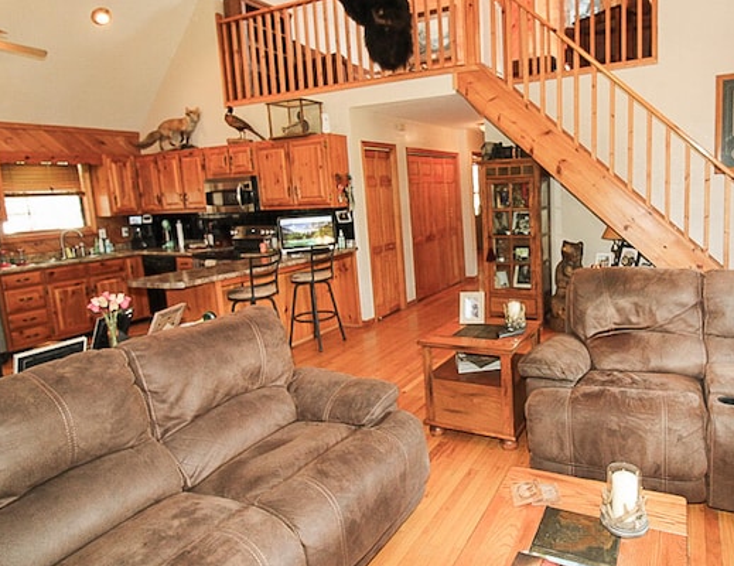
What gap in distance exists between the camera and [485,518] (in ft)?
5.61

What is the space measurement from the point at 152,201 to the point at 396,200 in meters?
3.38

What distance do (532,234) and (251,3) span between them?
4.38m

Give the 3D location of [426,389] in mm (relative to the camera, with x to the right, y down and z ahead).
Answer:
(374, 662, 3212)

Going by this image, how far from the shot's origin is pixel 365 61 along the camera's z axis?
24.2 ft

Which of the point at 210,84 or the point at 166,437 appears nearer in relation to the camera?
the point at 166,437

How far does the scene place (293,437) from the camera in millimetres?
2306

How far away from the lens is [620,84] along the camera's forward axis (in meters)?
3.64

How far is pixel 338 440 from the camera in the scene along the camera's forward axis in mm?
2263

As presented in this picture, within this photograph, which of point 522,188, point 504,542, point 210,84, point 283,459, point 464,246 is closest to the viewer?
point 504,542

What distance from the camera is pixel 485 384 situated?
303 cm

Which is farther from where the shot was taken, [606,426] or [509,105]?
[509,105]

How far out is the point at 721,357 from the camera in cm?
260

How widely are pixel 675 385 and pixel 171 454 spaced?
2318mm

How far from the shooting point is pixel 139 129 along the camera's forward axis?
7385 millimetres

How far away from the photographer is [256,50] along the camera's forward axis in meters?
6.09

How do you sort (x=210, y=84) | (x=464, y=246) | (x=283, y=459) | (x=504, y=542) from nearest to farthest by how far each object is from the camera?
(x=504, y=542) → (x=283, y=459) → (x=210, y=84) → (x=464, y=246)

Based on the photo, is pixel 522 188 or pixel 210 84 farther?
pixel 210 84

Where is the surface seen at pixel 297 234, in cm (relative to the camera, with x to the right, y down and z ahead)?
(-78, -56, 595)

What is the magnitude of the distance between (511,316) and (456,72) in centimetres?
261

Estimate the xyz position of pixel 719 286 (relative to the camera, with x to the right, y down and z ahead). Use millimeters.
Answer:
(1884, 19, 2659)

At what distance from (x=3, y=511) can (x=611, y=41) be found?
5473 mm

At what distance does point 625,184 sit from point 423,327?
2655 millimetres
